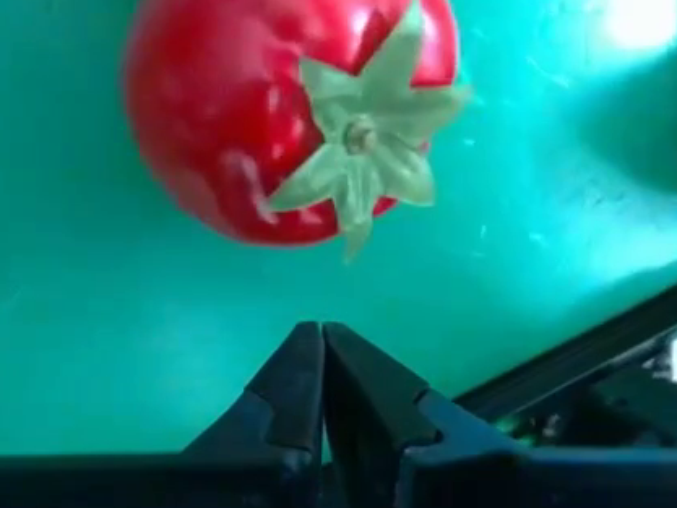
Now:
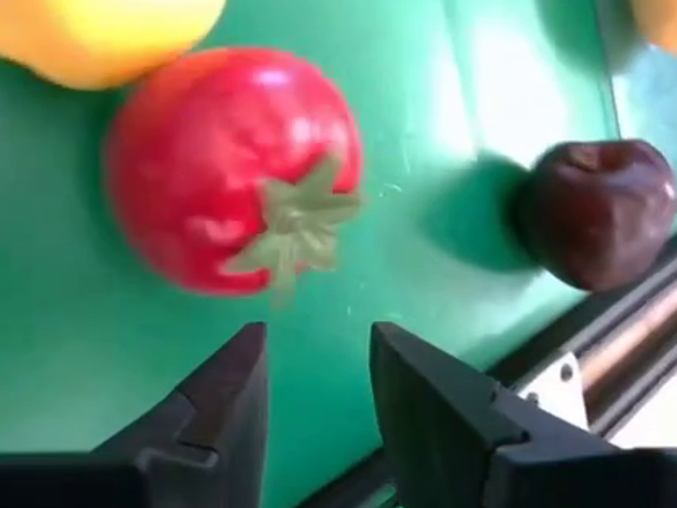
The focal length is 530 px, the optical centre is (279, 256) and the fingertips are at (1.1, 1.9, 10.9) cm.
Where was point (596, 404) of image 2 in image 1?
out of view
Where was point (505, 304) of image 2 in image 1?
[676, 233]
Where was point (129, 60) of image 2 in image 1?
out of view
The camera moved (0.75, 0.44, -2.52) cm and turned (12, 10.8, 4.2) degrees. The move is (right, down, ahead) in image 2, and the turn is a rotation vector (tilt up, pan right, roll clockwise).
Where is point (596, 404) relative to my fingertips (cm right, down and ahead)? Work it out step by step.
Match in image 1: out of view, so can't triangulate
Depth: about 29.5 cm
Right of the camera: about 17.8 cm
Down from the camera: about 8.4 cm
From the fingertips = (right, down, depth) - fingertips = (17.8, 8.4, 29.5) - (1.1, 1.9, 10.9) = (16.7, 6.5, 18.6) cm
Would the fingertips close on that exact spot? no
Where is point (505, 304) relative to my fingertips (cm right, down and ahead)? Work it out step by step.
Match in image 1: (676, 233)
Lens distortion: small, but there's too little parallax to triangulate reliably
Depth: about 27.2 cm
Right of the camera = (x - centre x) * depth / focal length = (505 - 279) * 27.2 / 530 = 11.6 cm
Down from the camera = (y - centre y) * depth / focal length = (304 - 256) * 27.2 / 530 = 2.5 cm
From the fingertips = (right, down, depth) - fingertips = (11.6, 2.5, 27.2) - (1.1, 1.9, 10.9) = (10.5, 0.6, 16.3) cm
Would the fingertips close on that exact spot? no
